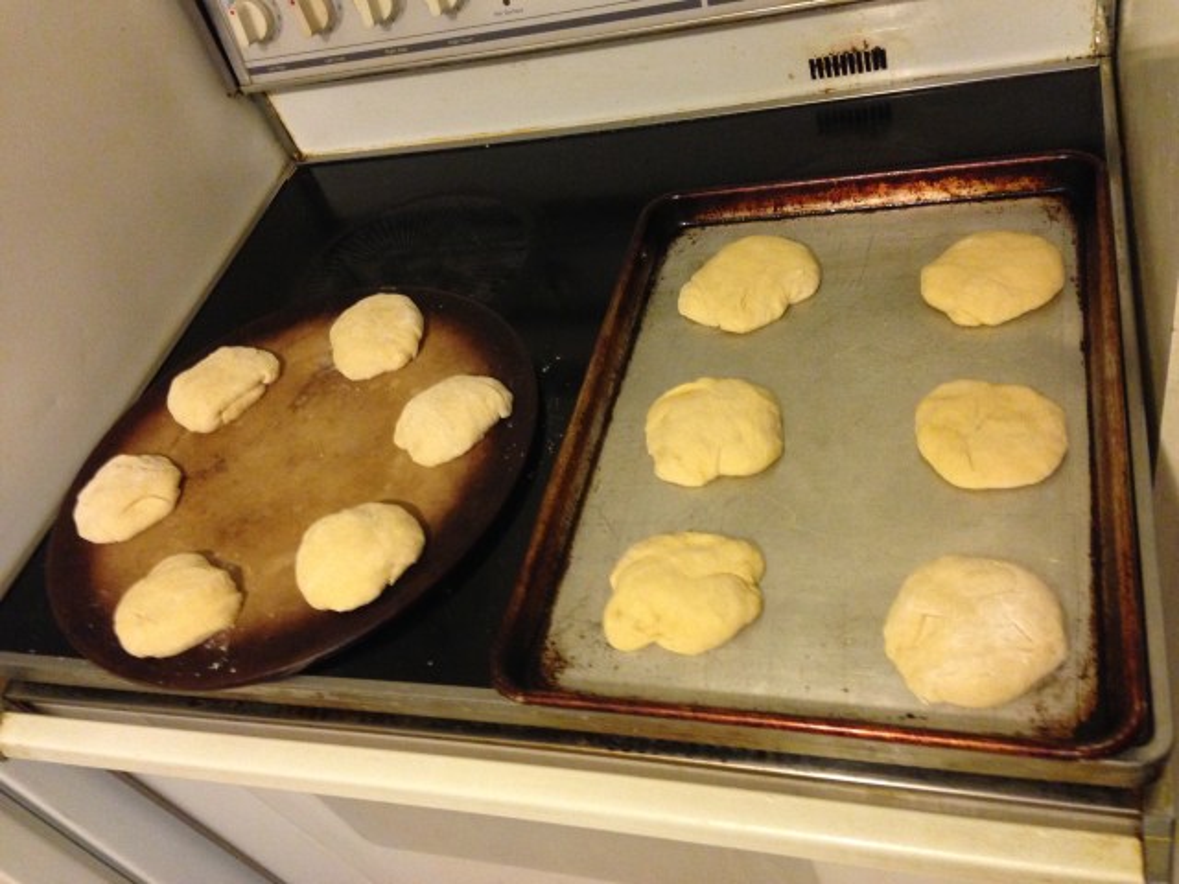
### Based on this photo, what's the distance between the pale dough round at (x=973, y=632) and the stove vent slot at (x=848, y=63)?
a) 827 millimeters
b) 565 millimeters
b)

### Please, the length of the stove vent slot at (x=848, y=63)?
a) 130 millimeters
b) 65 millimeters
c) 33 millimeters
b)

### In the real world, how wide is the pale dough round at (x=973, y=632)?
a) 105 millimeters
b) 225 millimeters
a)

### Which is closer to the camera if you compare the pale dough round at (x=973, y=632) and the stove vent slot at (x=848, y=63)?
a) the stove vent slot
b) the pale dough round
b)

